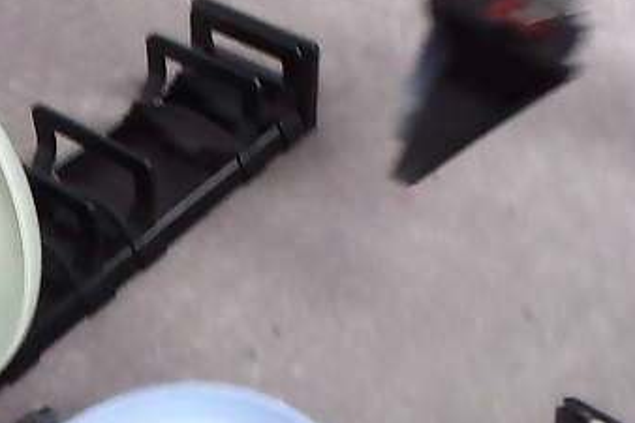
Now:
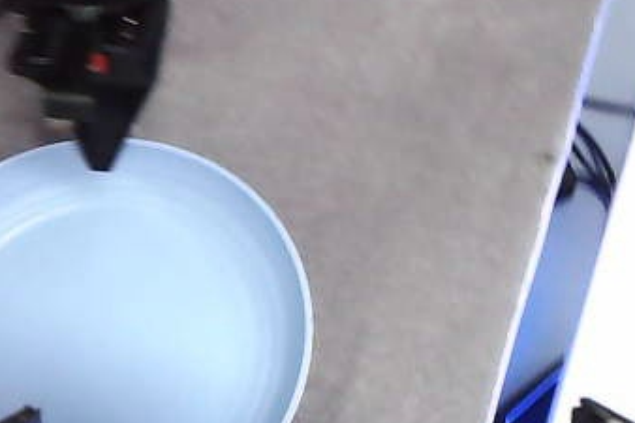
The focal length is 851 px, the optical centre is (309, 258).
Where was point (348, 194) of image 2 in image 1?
out of view
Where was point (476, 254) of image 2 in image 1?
out of view
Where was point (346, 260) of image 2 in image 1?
out of view
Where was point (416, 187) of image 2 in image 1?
out of view
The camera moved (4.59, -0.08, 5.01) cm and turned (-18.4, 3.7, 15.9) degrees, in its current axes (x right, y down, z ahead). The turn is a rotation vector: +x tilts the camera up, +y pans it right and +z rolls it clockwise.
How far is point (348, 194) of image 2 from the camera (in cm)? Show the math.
Same point in image 1: out of view, so can't triangulate
Estimated depth ≈ 42.8 cm
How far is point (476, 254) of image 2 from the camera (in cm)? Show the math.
Same point in image 1: out of view, so can't triangulate
Estimated depth ≈ 40.9 cm
